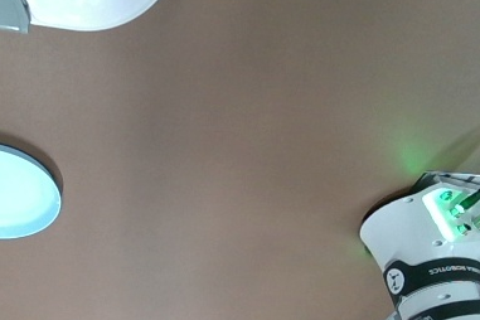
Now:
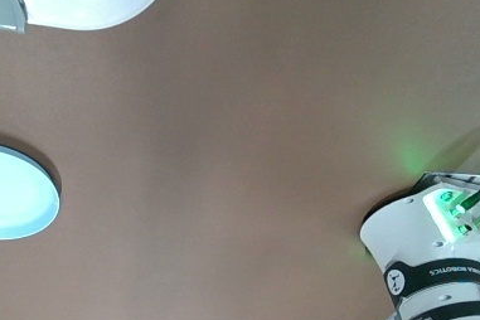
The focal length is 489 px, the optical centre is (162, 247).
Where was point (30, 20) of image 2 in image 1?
[33, 21]
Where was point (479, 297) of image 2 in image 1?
[478, 296]
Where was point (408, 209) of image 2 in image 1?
[408, 209]
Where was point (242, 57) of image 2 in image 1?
[243, 57]
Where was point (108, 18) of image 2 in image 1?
[110, 19]
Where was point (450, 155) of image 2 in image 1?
[449, 155]
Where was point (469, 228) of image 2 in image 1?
[468, 228]
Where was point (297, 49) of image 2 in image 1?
[298, 50]
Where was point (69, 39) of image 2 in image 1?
[71, 39]
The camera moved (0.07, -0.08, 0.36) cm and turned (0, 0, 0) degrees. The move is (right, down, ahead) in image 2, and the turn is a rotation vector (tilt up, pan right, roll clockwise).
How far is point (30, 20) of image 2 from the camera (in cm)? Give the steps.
In image 1: (33, 21)
Lens distortion: small
With the camera's turn undone = (33, 21) rotated by (0, 0, 0) degrees = (33, 21)
Parallax in x = 33 - 30 = 3 px, too small to triangulate
Estimated depth: about 31.1 cm
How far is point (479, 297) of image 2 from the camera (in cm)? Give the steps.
In image 1: (478, 296)
Lens distortion: small
With the camera's turn undone = (478, 296) rotated by (0, 0, 0) degrees = (478, 296)
Parallax in x = 478 - 479 = -1 px, too small to triangulate
Estimated depth: about 62.3 cm
